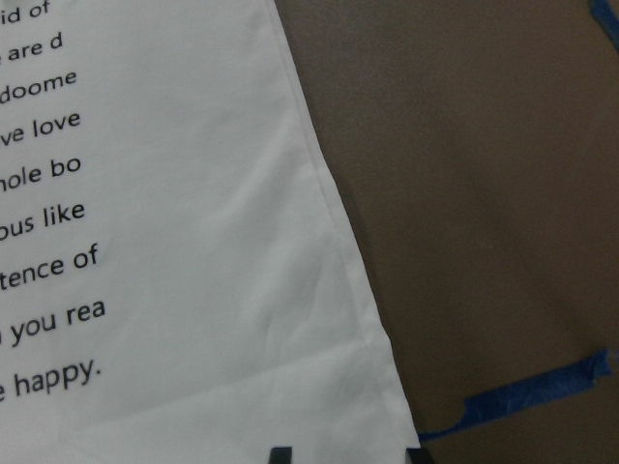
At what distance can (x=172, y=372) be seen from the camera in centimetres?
17.5

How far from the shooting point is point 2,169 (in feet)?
0.67

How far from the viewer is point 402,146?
0.19 metres

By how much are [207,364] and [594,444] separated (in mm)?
144

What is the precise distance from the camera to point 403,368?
170 mm

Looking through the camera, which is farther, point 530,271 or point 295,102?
point 295,102

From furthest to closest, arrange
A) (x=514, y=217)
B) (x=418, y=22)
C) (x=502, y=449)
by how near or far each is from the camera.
(x=418, y=22) → (x=514, y=217) → (x=502, y=449)

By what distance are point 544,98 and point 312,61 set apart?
0.10 m

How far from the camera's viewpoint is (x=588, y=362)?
165 millimetres

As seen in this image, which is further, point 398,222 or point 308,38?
point 308,38

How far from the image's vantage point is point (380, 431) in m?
0.16

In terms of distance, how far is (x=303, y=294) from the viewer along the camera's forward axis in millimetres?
178

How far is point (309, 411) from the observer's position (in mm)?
168

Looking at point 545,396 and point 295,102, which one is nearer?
point 545,396

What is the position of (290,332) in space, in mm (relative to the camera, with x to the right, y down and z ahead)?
(-8, 40, 175)

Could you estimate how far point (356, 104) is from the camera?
0.652ft

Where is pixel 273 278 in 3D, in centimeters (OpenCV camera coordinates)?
(-1.5, 2.0, 18.1)

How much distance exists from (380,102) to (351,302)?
8.9cm

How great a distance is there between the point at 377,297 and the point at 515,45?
0.13 metres

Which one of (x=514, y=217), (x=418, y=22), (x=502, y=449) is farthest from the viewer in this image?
(x=418, y=22)

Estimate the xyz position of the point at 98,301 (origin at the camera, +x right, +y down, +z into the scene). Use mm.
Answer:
(-88, 29, 185)

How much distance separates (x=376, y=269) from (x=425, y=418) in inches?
2.29

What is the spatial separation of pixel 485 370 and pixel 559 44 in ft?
0.48
